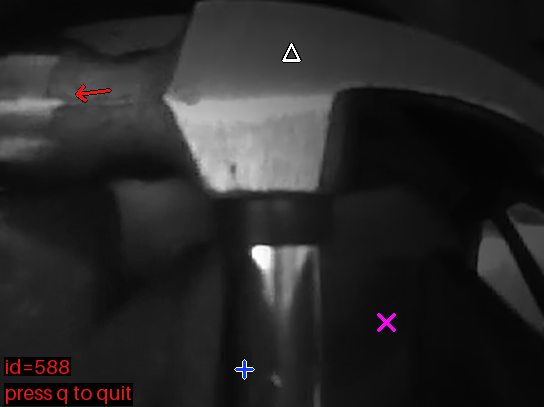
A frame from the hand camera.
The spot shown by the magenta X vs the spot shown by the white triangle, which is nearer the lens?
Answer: the spot shown by the white triangle
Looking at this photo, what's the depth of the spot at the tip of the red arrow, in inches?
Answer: ~4.4 in
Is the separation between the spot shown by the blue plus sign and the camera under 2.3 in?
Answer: nope
